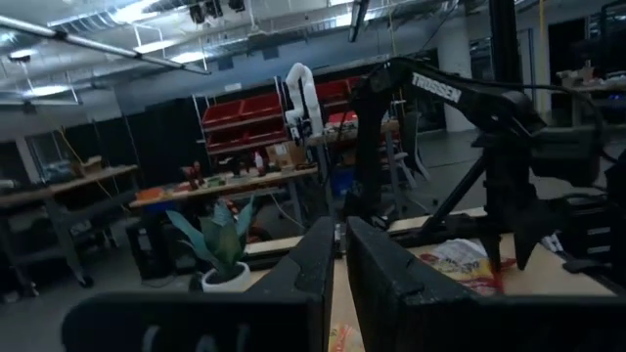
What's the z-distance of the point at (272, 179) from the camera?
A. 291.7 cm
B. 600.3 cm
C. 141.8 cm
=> A. 291.7 cm
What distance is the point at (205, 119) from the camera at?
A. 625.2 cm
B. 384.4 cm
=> B. 384.4 cm
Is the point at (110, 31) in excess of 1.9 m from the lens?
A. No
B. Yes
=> B. Yes
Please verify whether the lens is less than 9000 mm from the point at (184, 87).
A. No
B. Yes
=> B. Yes
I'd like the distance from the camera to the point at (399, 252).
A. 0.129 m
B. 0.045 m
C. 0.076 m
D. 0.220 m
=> C. 0.076 m
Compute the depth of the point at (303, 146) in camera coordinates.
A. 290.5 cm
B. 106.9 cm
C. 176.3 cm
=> A. 290.5 cm
